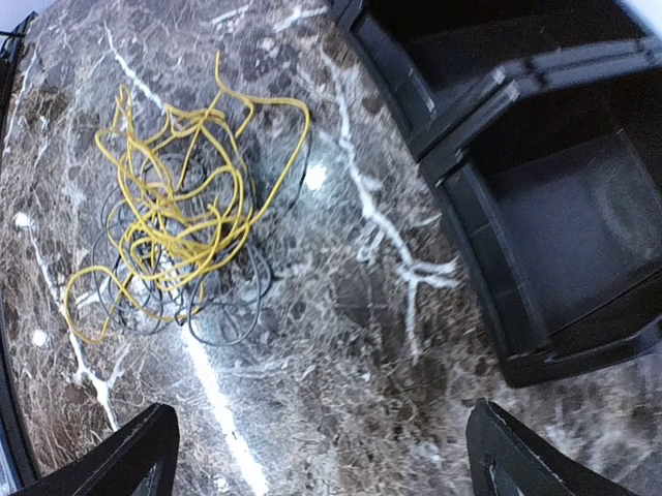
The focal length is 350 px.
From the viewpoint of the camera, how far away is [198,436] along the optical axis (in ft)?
0.60

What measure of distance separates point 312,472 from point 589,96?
24.4 cm

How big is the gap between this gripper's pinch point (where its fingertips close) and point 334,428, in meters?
0.09

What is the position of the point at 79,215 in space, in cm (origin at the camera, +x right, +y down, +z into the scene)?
(-19.8, -2.7, 24.2)

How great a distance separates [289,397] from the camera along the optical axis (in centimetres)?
18.2

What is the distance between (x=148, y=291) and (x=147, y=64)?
21.8 centimetres

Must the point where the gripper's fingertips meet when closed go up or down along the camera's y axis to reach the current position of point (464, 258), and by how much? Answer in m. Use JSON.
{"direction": "up", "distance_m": 0.047}

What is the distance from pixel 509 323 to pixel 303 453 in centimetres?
12.6

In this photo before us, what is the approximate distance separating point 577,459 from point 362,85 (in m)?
0.28

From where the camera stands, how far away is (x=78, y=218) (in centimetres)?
24.2

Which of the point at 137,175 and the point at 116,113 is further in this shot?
the point at 116,113

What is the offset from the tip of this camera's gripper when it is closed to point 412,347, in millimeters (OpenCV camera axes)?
(48, 0, 85)

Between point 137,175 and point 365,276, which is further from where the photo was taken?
point 137,175

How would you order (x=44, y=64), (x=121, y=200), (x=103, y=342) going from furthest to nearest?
(x=44, y=64), (x=121, y=200), (x=103, y=342)

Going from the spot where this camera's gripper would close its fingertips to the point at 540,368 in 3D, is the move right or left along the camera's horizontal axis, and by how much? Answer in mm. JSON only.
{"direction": "right", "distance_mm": 93}

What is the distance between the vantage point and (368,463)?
6.49 inches

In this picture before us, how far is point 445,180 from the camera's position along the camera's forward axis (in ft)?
0.53

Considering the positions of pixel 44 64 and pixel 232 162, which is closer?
pixel 232 162

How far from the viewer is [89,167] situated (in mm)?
254

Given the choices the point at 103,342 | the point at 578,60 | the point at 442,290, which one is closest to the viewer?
the point at 578,60

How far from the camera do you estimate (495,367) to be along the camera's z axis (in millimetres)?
167

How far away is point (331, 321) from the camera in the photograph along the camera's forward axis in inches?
7.44

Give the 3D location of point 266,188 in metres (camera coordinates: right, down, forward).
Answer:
(-0.034, -0.037, 0.217)

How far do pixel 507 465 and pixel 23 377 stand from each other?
1.113 ft

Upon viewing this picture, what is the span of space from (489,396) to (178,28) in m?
0.40

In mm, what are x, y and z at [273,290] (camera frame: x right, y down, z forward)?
(-27, 24, 199)

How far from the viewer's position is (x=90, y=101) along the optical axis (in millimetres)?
281
